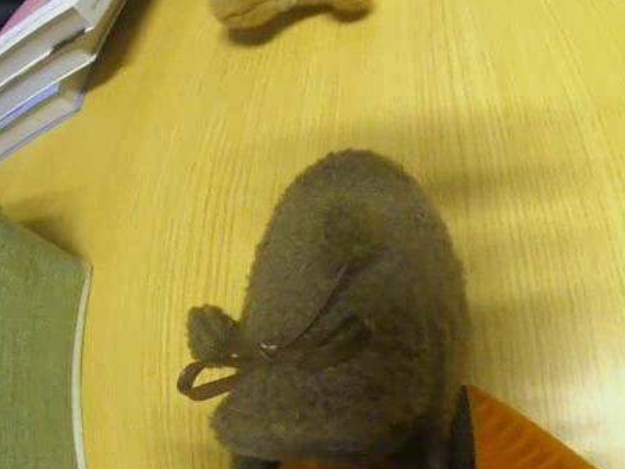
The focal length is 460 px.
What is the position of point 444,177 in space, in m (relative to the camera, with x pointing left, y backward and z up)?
(-0.062, -0.208, 0.031)

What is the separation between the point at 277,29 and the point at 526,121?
0.21m

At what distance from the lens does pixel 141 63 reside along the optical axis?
0.37 meters

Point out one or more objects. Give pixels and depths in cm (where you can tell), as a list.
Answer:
- fuzzy brown shoe (345,308)
- wooden table (542,56): 21.9 cm

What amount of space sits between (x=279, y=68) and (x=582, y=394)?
0.913 ft

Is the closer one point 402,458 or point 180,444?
point 402,458

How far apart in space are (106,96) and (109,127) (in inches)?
2.03

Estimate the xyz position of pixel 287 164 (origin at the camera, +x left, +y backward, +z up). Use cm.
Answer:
(1.5, -24.8, 4.3)

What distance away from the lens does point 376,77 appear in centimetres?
25.5

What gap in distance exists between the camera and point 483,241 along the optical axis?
0.19 metres

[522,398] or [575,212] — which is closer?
[522,398]

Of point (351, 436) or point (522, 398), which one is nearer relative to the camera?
point (351, 436)

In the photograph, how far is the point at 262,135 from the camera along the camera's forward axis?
266 mm

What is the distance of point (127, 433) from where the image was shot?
21.7cm

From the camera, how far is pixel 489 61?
230 mm

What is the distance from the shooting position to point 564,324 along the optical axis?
0.520 ft

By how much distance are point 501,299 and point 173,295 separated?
0.548 ft

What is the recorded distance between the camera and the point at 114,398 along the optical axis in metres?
0.23
